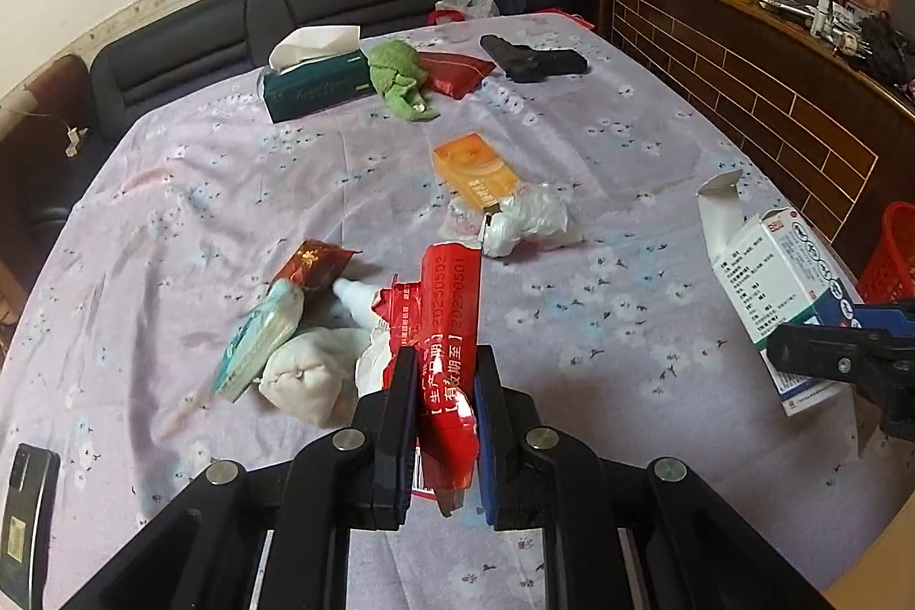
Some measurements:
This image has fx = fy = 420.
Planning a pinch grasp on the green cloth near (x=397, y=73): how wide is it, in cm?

6.9 centimetres.

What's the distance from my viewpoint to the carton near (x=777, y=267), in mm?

117 millimetres.

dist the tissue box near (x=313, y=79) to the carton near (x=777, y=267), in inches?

20.1 inches.

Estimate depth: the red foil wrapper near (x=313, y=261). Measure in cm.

28.1 centimetres.

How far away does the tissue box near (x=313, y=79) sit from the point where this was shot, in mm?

474 millimetres.

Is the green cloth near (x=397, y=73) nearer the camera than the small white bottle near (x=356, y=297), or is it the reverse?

The small white bottle.

